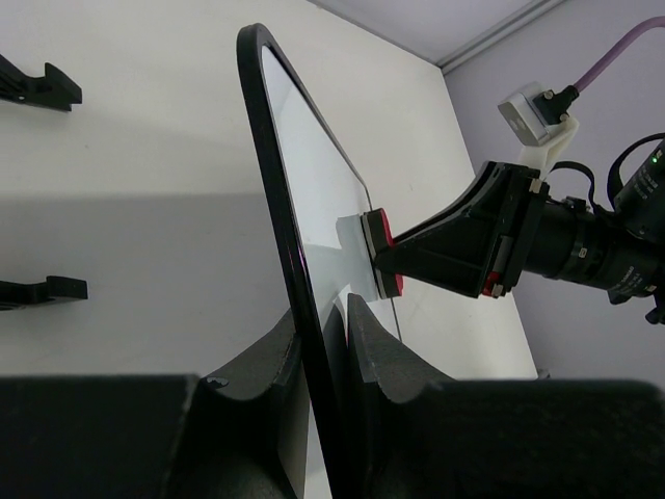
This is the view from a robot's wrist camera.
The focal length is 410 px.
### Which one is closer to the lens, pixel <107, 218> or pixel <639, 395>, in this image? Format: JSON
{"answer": "pixel <639, 395>"}

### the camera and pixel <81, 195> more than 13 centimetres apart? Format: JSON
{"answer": true}

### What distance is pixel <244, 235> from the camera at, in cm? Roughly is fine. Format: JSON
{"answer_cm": 40}

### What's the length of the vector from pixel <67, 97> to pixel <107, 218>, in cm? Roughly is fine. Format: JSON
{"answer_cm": 9}

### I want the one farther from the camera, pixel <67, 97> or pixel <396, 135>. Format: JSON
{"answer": "pixel <396, 135>"}

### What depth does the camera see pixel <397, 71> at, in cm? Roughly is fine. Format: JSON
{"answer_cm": 75}

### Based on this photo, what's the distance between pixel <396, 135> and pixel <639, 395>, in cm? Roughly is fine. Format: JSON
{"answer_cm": 68}

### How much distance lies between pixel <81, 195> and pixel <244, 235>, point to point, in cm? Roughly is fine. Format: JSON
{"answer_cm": 14}

